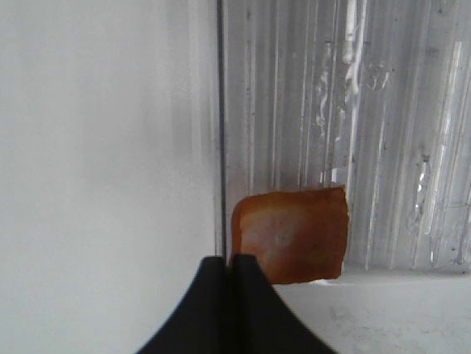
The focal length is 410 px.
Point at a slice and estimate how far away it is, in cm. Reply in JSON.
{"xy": [295, 232], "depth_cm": 17.9}
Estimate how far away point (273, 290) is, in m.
0.095
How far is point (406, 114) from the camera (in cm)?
16.8
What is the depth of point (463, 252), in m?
0.188
